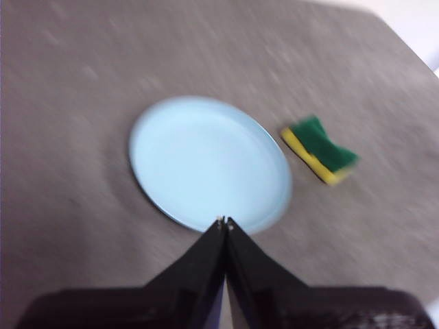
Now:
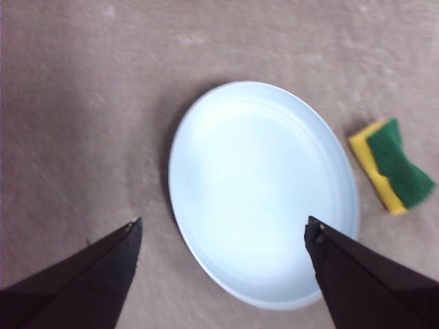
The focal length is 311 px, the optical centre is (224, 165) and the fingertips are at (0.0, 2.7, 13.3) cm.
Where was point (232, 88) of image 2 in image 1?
[177, 105]
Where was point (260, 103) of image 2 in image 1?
[203, 114]
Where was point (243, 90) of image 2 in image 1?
[187, 105]
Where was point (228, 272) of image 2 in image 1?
[187, 218]
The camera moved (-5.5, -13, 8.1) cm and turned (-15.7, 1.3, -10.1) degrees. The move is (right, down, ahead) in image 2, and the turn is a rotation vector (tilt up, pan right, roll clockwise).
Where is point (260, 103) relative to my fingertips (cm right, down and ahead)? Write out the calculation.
Match in image 1: (203, 114)
Lens distortion: small
Without the rotation = (203, 114) rotated by (15.7, -1.3, 10.1) degrees = (212, 16)
Disparity in y = 16 - 103 = -87 px
Pixels from centre = 16 - 165 = -149 px
Depth = (focal length * move down - pixels from centre * move ahead) / disparity = (311 * (-13) - (-149) * 8.1) / (-87) = (-4043 - (-1206.9)) / (-87) = -2836.1 / (-87) = 32.6 cm
Right of the camera = (x - centre x) * depth / focal length = (260 - 224) * 32.6 / 311 = 3.8 cm
Down from the camera = (y - centre y) * depth / focal length = (103 - 165) * 32.6 / 311 = -6.5 cm
From the fingertips = (right, down, depth) - fingertips = (3.8, -6.5, 32.6) - (0.0, 2.7, 13.3) = (3.8, -9.2, 19.3) cm
Between the fingers? no
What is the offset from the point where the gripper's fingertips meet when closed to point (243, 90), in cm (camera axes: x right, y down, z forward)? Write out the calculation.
Match in image 1: (187, 105)
Lens distortion: small
Without the rotation = (187, 105) rotated by (15.7, -1.3, 10.1) degrees = (196, 2)
Disparity in y = 2 - 90 = -88 px
Pixels from centre = 2 - 165 = -163 px
Depth = (focal length * move down - pixels from centre * move ahead) / disparity = (311 * (-13) - (-163) * 8.1) / (-88) = (-4043 - (-1320.3)) / (-88) = -2722.7 / (-88) = 30.9 cm
Right of the camera = (x - centre x) * depth / focal length = (243 - 224) * 30.9 / 311 = 1.9 cm
Down from the camera = (y - centre y) * depth / focal length = (90 - 165) * 30.9 / 311 = -7.5 cm
From the fingertips = (right, down, depth) - fingertips = (1.9, -7.5, 30.9) - (0.0, 2.7, 13.3) = (1.9, -10.2, 17.6) cm
Between the fingers? no
